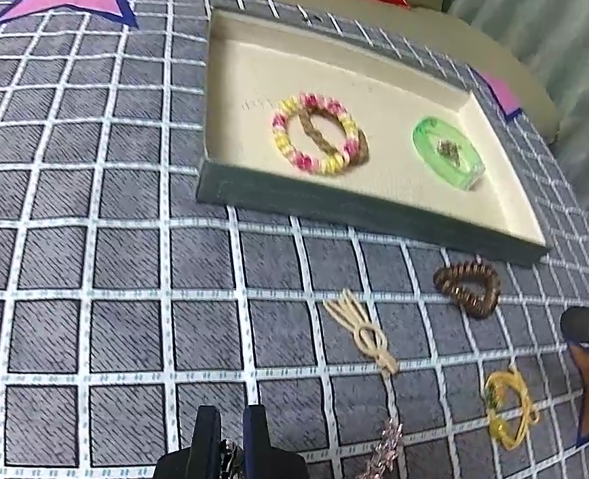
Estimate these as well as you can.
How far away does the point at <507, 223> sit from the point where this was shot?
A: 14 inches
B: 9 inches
A
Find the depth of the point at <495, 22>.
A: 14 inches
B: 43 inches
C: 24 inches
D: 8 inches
B
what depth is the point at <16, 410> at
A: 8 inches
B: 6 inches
B
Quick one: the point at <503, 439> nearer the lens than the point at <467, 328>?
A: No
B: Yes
B
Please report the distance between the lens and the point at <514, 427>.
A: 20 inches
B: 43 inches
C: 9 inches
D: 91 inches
C
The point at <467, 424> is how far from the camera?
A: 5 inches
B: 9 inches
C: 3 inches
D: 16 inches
B
